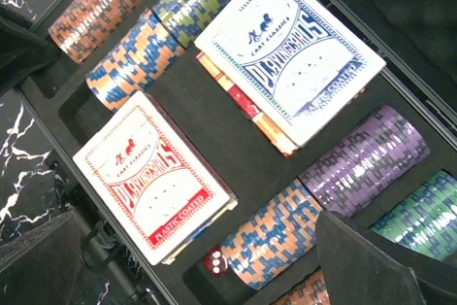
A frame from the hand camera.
[INFO] breadth of the red deck located at [153, 175]: 9 cm
[INFO] point-to-point distance the blue deck located at [289, 49]–the red deck located at [153, 175]: 11 cm
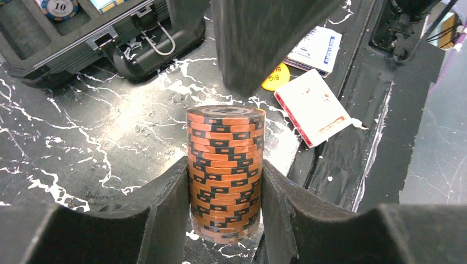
[INFO] point-to-point distance the case located at [66, 51]–the red deck located at [314, 108]: 31 cm
